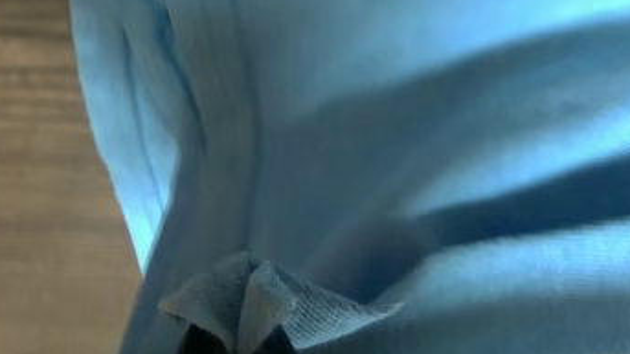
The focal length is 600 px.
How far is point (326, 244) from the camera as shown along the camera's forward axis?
0.173 m

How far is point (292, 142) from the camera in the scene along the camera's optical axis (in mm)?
154

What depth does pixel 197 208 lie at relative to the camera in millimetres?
168

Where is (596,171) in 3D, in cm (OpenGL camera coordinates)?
(7.2, 0.2, -16.3)

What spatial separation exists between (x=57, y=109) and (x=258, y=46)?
6.2 cm

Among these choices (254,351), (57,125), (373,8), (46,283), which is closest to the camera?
(254,351)

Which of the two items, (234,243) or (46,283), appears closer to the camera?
(234,243)

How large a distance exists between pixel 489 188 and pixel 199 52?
0.084 metres

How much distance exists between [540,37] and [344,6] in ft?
0.151

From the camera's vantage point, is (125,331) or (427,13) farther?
(125,331)

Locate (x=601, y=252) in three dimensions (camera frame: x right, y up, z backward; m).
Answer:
(0.080, -0.021, -0.180)

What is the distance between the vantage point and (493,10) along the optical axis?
137mm

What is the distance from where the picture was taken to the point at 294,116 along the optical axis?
15.0 centimetres

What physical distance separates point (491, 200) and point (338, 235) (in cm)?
4.2

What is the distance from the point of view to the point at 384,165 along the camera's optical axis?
0.159 m

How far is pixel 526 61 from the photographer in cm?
14.5

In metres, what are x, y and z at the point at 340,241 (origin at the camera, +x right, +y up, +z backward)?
(0.007, -0.018, -0.172)

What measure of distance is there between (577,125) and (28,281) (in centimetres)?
18.8

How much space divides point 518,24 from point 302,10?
4.9cm

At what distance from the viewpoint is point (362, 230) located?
0.561 ft

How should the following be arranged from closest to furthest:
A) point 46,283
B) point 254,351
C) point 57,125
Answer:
point 254,351
point 57,125
point 46,283

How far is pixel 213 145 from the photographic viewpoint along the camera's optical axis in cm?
15.5

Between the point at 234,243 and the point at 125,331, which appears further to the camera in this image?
the point at 125,331
